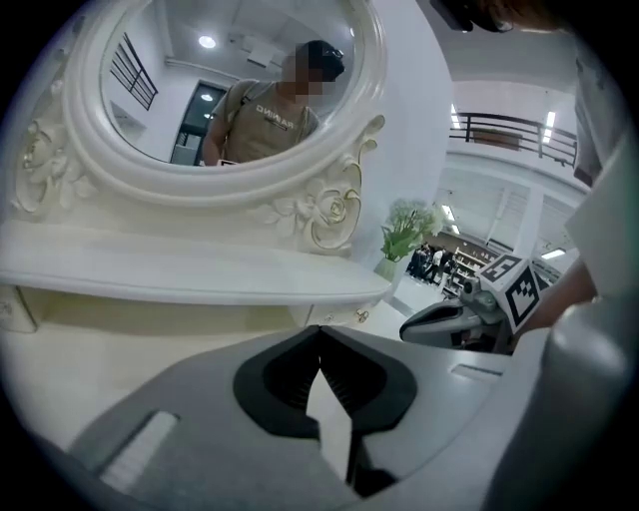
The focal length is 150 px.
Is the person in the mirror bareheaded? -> No, they're wearing a cap.
Which is nearer to us in this shot, the narrow shelf near [200, 272] or point [294, 186]? -> narrow shelf near [200, 272]
Farther one, point [286, 223] or point [362, 349]? -> point [286, 223]
The small drawer near [333, 314] is how far from the camera (centimetres)? No need to be exact. Just the number. -> 22
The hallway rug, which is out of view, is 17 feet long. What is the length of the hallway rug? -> 17 feet
What distance separates point [304, 147] from the camera (centimetres)? No need to be exact. Just the number. -> 20
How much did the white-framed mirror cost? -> The photo can't show its price.
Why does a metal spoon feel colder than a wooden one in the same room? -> Metal conducts heat away from your hand faster than wood does.
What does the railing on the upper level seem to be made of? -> The dark railing looks like it is made of metal.
